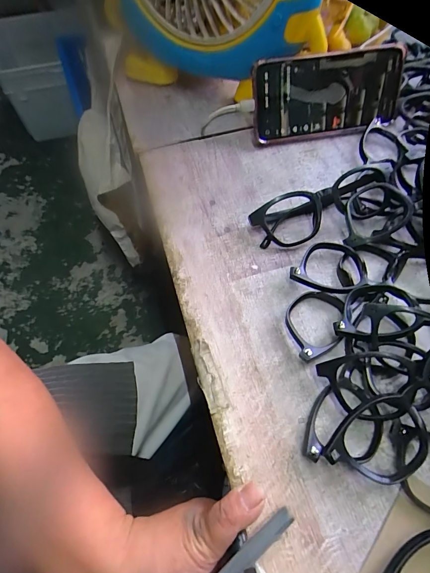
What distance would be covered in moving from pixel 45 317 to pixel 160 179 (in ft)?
2.994

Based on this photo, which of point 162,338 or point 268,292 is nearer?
point 268,292

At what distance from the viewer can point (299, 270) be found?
0.285m

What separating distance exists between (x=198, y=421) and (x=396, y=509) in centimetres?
42.7

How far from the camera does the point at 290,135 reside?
38.3 cm

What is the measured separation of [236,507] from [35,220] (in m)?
1.334

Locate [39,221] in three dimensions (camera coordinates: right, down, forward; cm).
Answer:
(-66.3, -24.5, 127.2)

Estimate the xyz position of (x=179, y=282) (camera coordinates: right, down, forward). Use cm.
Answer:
(-3.2, -0.3, 30.1)

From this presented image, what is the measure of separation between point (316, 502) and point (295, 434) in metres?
0.042

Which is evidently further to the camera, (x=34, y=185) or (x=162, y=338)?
(x=34, y=185)

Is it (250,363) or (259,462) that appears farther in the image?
(250,363)

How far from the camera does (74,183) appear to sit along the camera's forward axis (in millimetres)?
1331

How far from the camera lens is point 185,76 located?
424 millimetres

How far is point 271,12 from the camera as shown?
0.334 metres

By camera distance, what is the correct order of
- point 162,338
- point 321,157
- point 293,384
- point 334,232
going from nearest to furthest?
point 293,384
point 334,232
point 321,157
point 162,338

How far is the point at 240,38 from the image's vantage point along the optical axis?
361 mm

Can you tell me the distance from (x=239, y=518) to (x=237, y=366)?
0.099 m

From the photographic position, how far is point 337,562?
20.6 cm

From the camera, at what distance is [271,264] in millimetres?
308

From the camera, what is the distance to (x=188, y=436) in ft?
1.977

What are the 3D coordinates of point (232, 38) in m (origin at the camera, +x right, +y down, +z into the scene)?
(0.018, -0.264, 0.358)

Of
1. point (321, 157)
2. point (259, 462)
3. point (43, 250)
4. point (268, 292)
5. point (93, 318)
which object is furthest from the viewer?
point (43, 250)

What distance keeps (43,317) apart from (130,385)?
0.793 meters
